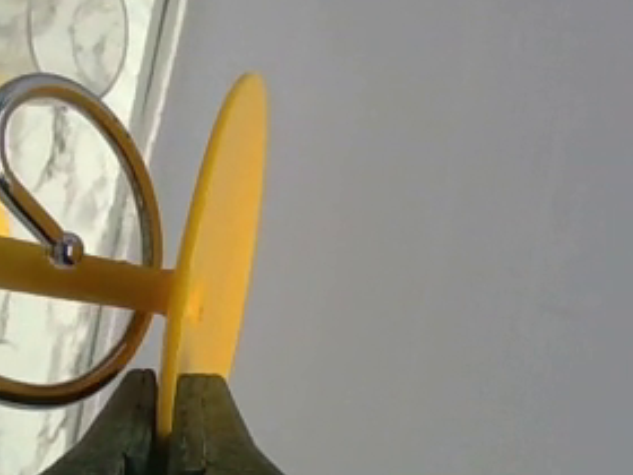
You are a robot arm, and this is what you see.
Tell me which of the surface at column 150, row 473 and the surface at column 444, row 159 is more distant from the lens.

the surface at column 444, row 159

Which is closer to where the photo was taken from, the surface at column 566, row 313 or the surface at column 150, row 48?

the surface at column 566, row 313

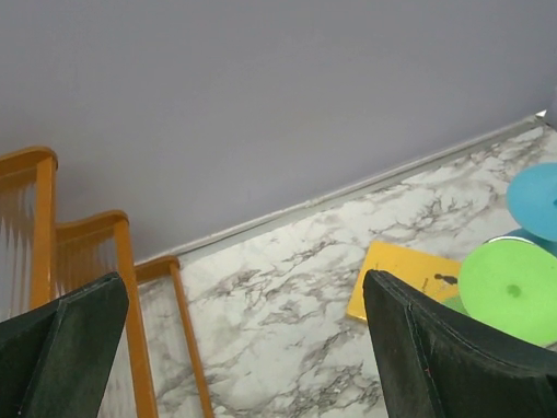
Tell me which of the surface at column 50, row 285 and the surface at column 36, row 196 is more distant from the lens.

the surface at column 36, row 196

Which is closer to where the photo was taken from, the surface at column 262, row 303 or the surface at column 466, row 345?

the surface at column 466, row 345

